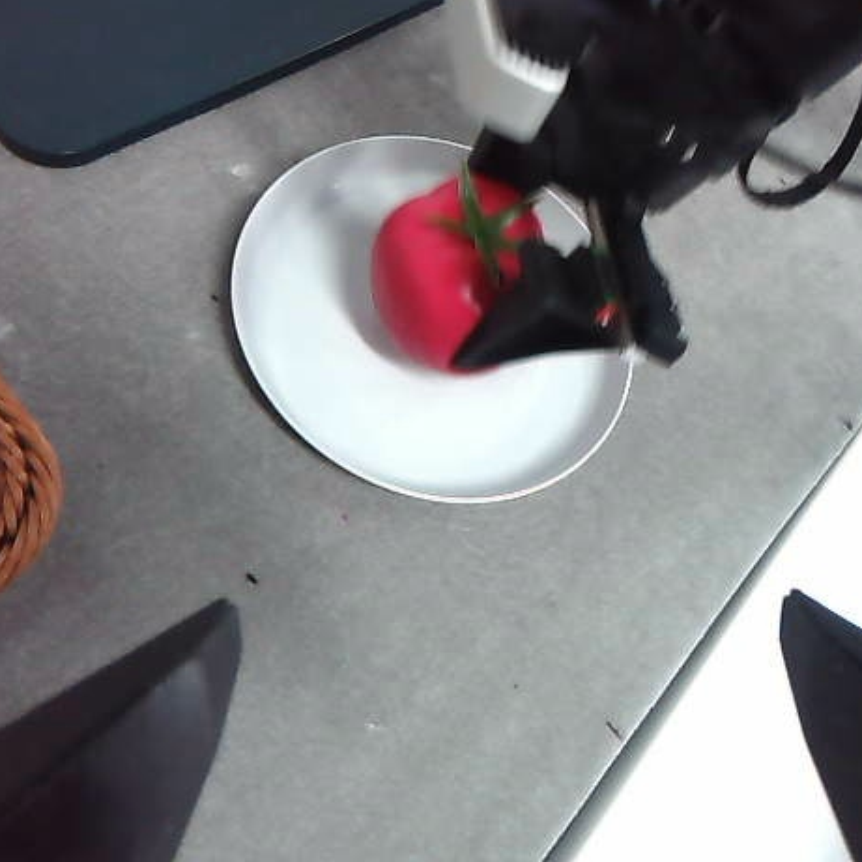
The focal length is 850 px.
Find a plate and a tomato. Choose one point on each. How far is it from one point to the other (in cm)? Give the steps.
Plate: at (502, 432), depth ≈ 38.4 cm
Tomato: at (444, 262), depth ≈ 33.3 cm
Gap across the image ≈ 7.2 cm
Depth gap = 38.4 - 33.3 = 5.1 cm
Straight-line distance = √(gap across the image² + depth gap²) = √(7.2² + 5.1²) = 8.8 cm
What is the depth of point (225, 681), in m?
0.117
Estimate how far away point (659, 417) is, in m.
0.424
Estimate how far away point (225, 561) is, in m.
0.325
